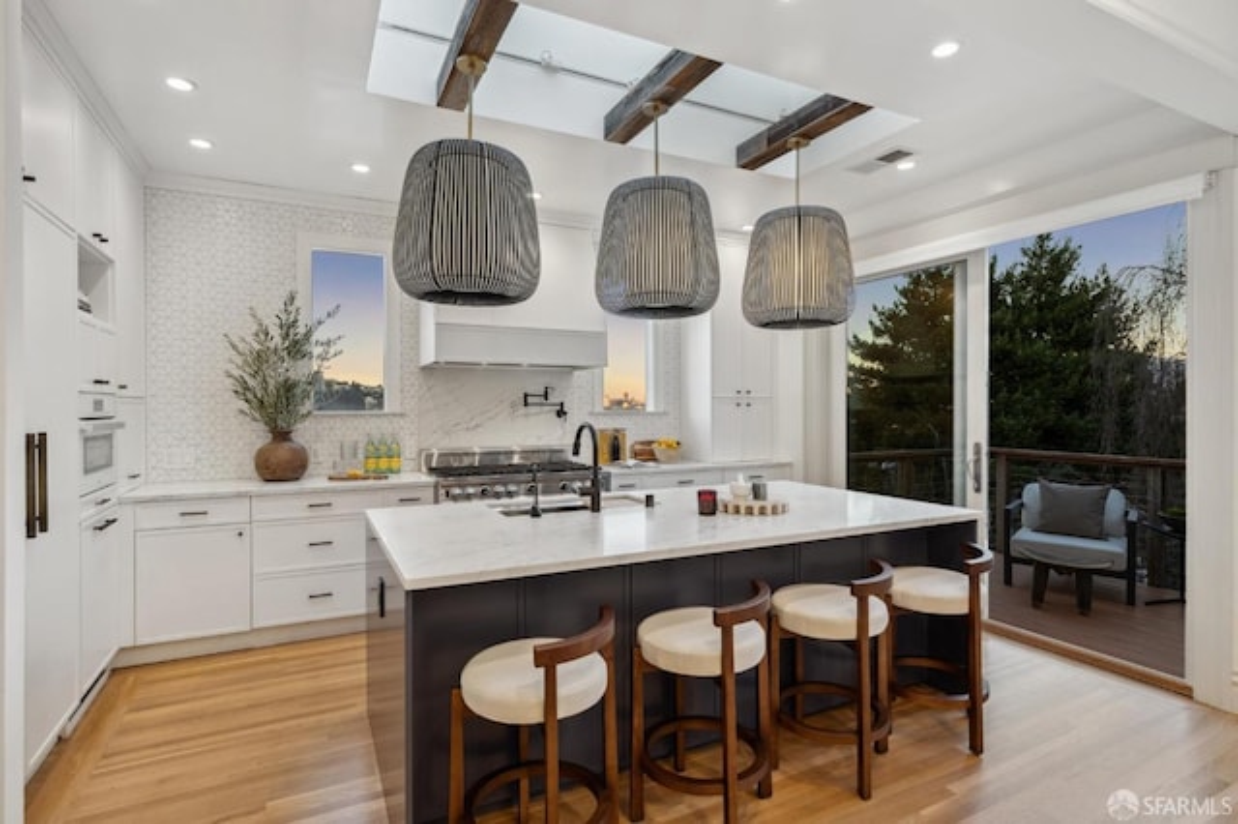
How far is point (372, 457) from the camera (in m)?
4.398
